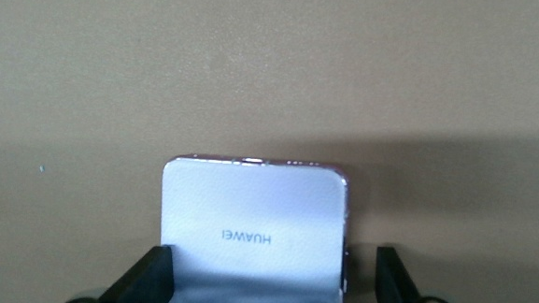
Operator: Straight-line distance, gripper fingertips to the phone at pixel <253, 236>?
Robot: 0.029 m
